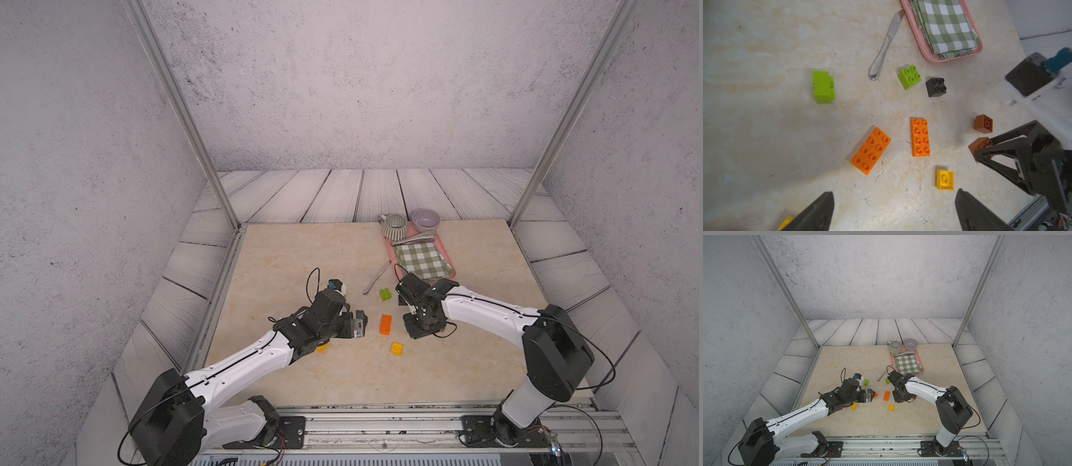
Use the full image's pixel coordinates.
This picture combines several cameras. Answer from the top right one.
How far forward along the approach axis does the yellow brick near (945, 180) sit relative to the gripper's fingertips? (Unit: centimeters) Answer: About 10.3cm
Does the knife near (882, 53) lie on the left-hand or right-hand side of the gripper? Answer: Left
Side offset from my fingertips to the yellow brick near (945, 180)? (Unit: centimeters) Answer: Right: 9.7cm
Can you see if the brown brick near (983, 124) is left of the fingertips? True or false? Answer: False
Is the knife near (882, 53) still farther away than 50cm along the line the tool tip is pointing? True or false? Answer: False
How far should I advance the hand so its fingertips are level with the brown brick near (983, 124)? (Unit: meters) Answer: About 0.186m
